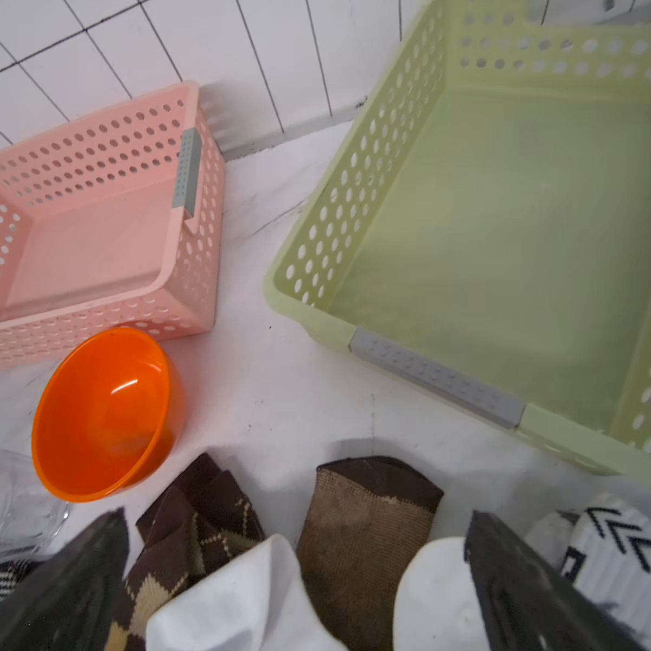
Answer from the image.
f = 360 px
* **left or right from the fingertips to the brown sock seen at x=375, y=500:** right
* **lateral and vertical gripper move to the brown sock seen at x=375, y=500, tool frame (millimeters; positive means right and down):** (44, 92)
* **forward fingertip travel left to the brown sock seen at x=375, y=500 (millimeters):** 85
